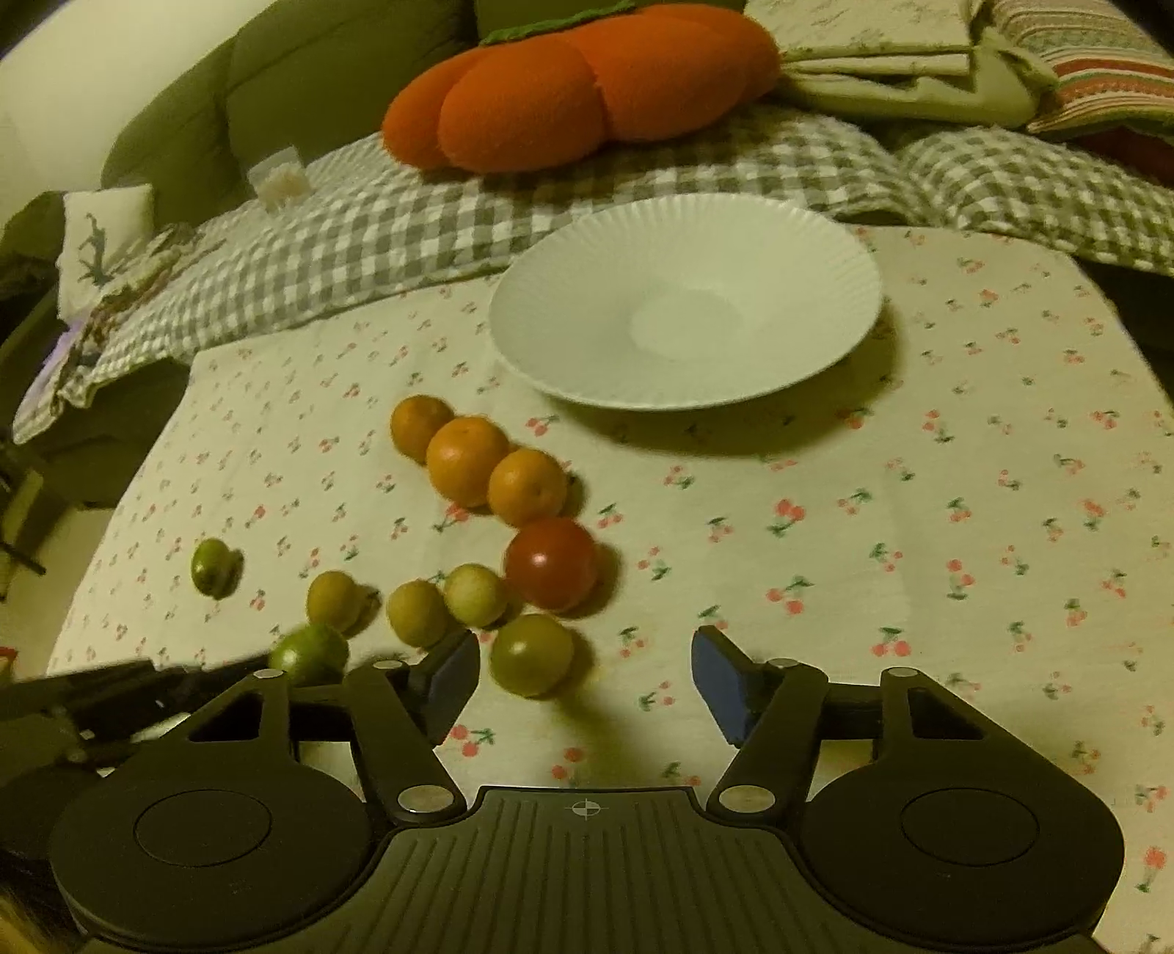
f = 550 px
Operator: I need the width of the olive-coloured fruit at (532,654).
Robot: Probably around 29 millimetres.
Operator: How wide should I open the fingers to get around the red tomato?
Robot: Around 36 millimetres across.
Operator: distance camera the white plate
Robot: It's about 311 millimetres away.
